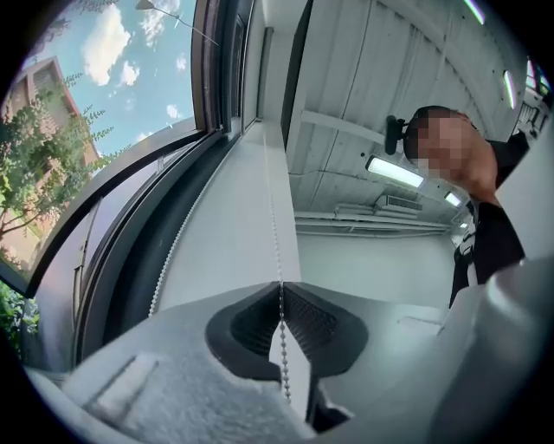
**Question:** I'd like to know the distance between point (279, 245) and point (316, 197). [meters]
**Answer:** 1.836

**Question:** How far does point (397, 214) lie from the point of view of this shot? [meters]
**Answer:** 1.820

**Question:** What's the z-distance of point (157, 223) from the camera? [meters]
**Answer:** 0.180

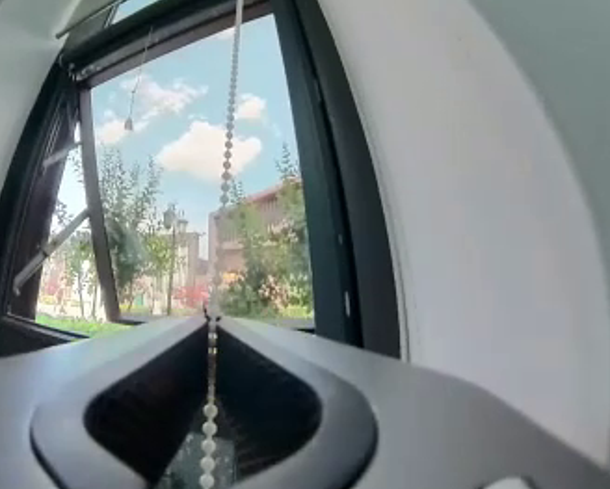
**Question:** I'd like to know the distance between point (32, 211) and point (17, 95). [meters]
**Answer:** 0.319

**Question:** How far does point (119, 127) lie from the point of view of this shot? [meters]
**Answer:** 0.605

**Question:** What's the z-distance of point (32, 211) from the camera? [meters]
**Answer:** 0.452

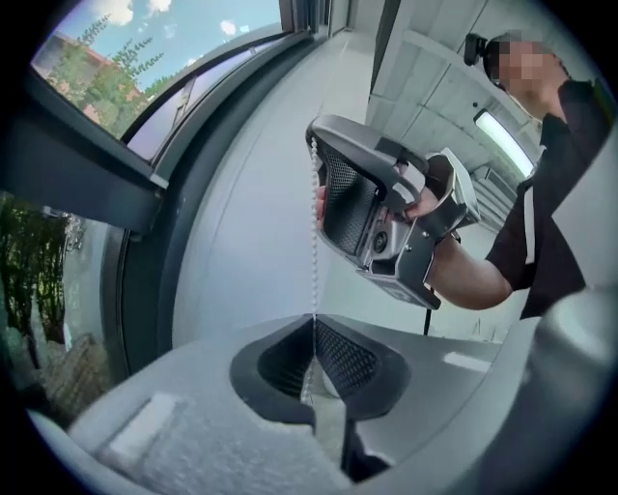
**Question:** I'd like to know the distance between point (214, 231) and point (208, 248). [meters]
**Answer:** 0.029

**Question:** How far does point (282, 121) lie from the point of view of this shot? [meters]
**Answer:** 0.228

**Question:** What's the z-distance of point (208, 248) from the camera? [meters]
**Answer:** 0.200

